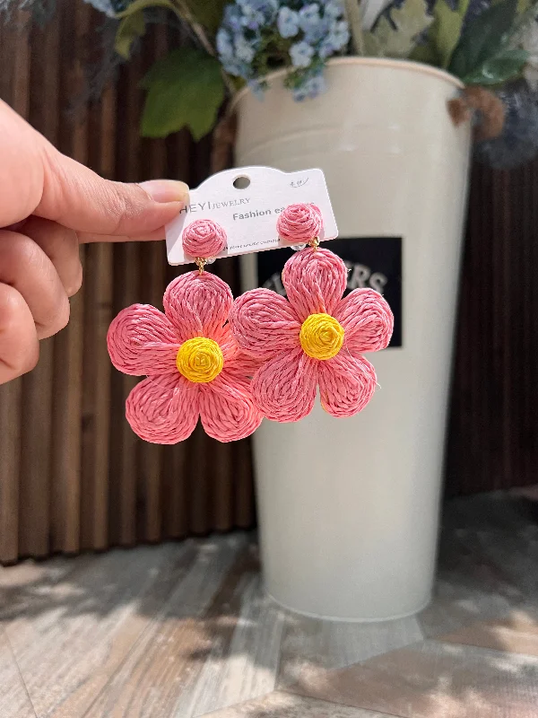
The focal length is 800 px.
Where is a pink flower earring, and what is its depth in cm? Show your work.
Pixel: (186, 354)
Edge pixels: (184, 439), (193, 222)
Size in the image = sqrt((193 - 184)**2 + (439 - 222)**2) = 217 px
True size ~ 8.1 cm
Depth = focal length * true size / size in the image = 800 * 8.1 / 217 = 29.9 cm
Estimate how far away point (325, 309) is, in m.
0.29
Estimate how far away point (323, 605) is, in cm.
51.1
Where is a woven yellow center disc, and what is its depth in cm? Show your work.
Pixel: (321, 337)
Edge pixels: (314, 314), (329, 358)
Size in the image = sqrt((329 - 314)**2 + (358 - 314)**2) = 46 px
True size ~ 1.7 cm
Depth = focal length * true size / size in the image = 800 * 1.7 / 46 = 29.6 cm
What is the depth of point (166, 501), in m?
0.66
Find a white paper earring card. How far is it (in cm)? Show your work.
Pixel: (250, 208)
Edge pixels: (166, 228), (327, 190)
Size in the image = sqrt((327 - 166)**2 + (228 - 190)**2) = 165 px
True size ~ 6.4 cm
Depth = focal length * true size / size in the image = 800 * 6.4 / 165 = 31.0 cm
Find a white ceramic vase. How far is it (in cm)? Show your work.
Pixel: (397, 440)
Edge pixels: (352, 619), (384, 63)
Size in the image = sqrt((384 - 352)**2 + (619 - 63)**2) = 557 px
True size ~ 35.3 cm
Depth = focal length * true size / size in the image = 800 * 35.3 / 557 = 50.7 cm
